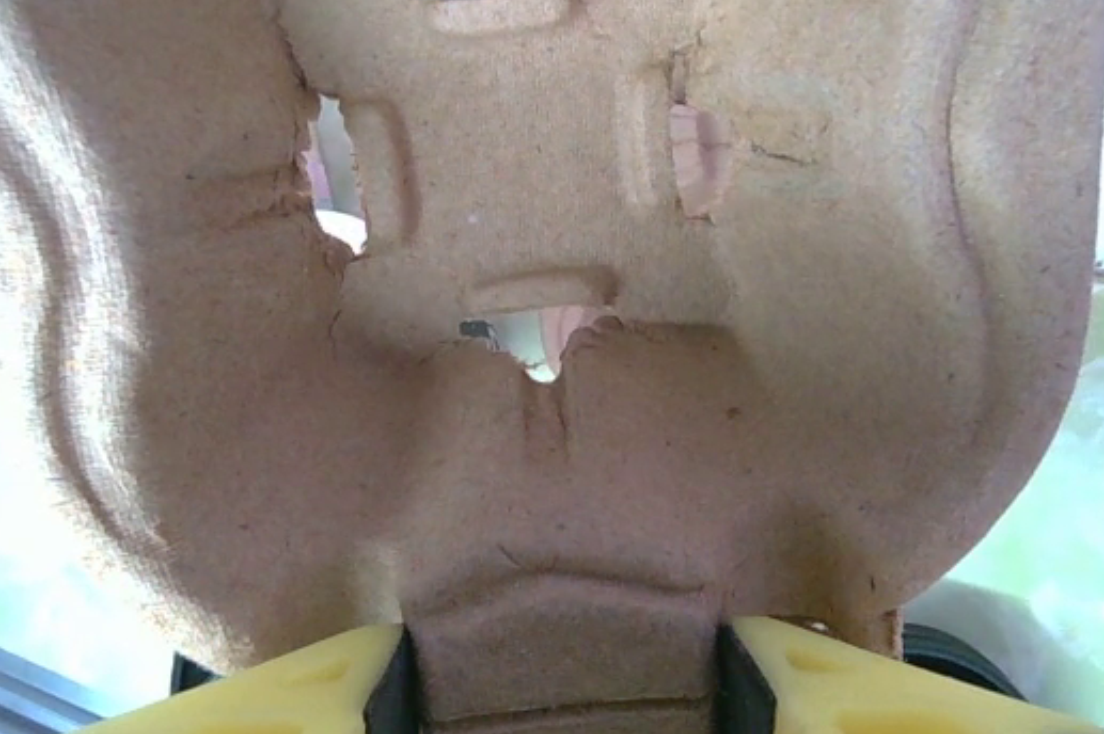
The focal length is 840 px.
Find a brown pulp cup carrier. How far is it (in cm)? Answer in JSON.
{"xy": [569, 229], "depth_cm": 10.6}
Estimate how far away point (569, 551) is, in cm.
8.5
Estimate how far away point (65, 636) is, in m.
0.430
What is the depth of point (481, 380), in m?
0.105
